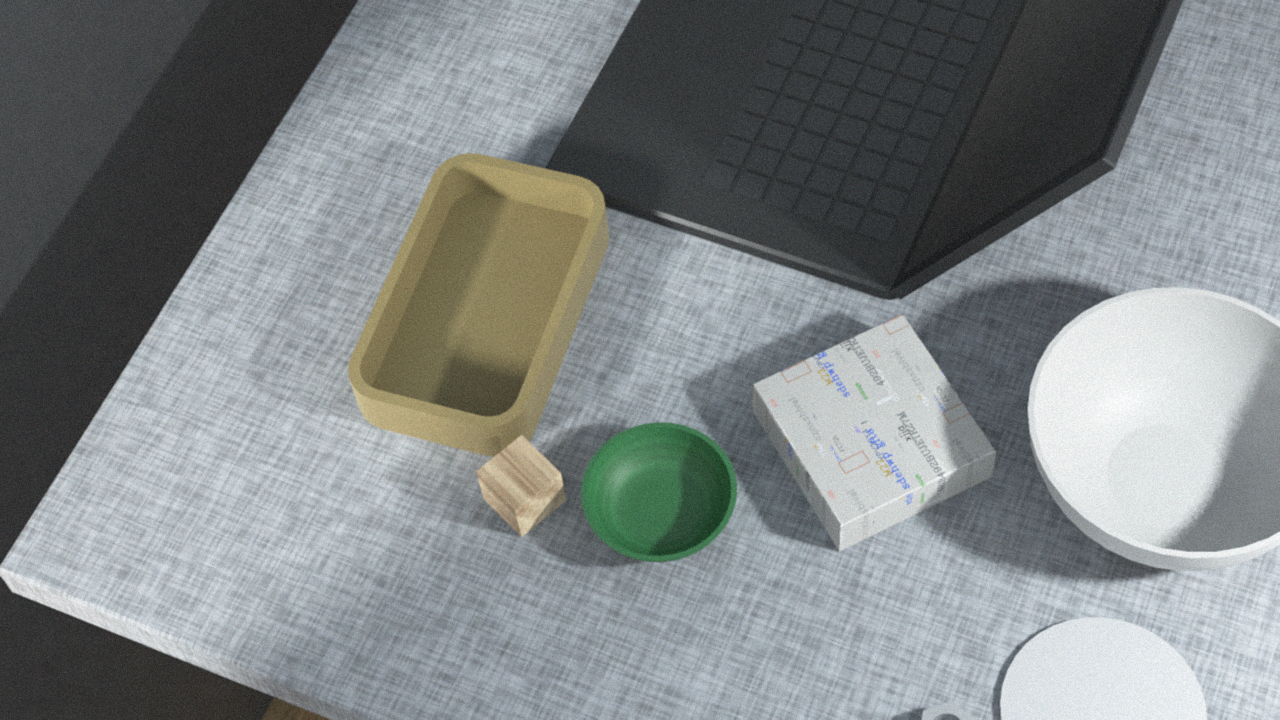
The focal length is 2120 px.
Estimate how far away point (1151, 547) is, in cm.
100.9
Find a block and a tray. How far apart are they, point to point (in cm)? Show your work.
Block: at (521, 485), depth ≈ 108.7 cm
Tray: at (480, 304), depth ≈ 117.9 cm
Gap in the image plane ≈ 9.9 cm
Depth gap = 117.9 - 108.7 = 9.2 cm
Total distance = sqrt(gap in the image plane^2 + depth gap^2) = sqrt(9.9^2 + 9.2^2) = 13.5 cm
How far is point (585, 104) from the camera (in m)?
1.235
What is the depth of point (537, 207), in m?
1.211
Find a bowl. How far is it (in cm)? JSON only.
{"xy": [1164, 427], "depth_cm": 111.1}
